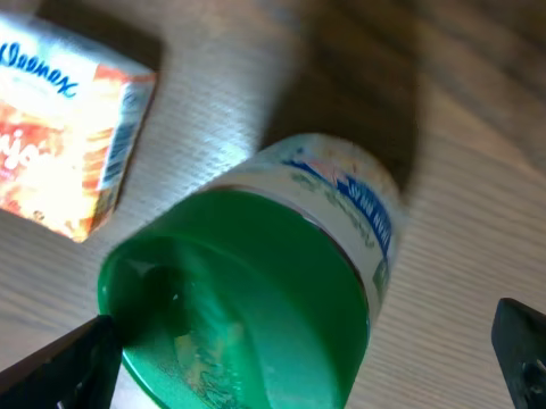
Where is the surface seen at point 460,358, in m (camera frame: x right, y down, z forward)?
(0.098, 0.081, 0.186)

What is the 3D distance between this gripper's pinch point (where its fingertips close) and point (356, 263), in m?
0.025

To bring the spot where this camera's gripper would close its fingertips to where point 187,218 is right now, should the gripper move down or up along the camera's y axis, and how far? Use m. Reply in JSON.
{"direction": "up", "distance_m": 0.031}

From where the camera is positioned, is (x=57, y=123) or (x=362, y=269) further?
(x=57, y=123)

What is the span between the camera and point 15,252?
0.200m

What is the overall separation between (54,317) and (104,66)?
0.155m

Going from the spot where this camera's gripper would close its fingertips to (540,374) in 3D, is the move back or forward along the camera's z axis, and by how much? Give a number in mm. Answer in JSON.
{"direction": "back", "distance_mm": 30}

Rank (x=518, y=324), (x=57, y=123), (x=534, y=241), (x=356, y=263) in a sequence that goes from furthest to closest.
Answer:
(x=534, y=241)
(x=57, y=123)
(x=356, y=263)
(x=518, y=324)

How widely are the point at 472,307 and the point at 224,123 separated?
0.476 ft

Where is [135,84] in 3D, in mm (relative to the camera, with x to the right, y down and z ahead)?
(-49, -44, 137)

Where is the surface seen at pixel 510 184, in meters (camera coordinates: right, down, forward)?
(0.099, -0.008, 0.147)

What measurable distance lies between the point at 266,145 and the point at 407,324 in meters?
0.114

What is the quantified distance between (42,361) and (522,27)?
0.557 ft

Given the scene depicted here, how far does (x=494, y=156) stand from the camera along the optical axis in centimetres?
14.3

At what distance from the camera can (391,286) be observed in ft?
0.573

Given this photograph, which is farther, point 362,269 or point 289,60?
point 289,60

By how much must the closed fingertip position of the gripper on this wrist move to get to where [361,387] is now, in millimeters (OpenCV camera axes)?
(44, 69, 110)

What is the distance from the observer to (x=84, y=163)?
139mm

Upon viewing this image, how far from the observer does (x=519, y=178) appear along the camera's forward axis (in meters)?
0.145

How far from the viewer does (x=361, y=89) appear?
14.1cm

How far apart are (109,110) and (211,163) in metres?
0.046

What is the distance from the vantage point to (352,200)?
11.3 cm

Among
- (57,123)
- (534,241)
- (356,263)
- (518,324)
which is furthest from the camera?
(534,241)

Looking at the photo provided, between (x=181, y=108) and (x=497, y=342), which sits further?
(x=181, y=108)

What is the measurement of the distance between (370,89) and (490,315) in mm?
125

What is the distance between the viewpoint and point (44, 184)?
14.4 cm

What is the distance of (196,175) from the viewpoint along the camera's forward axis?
6.56 inches
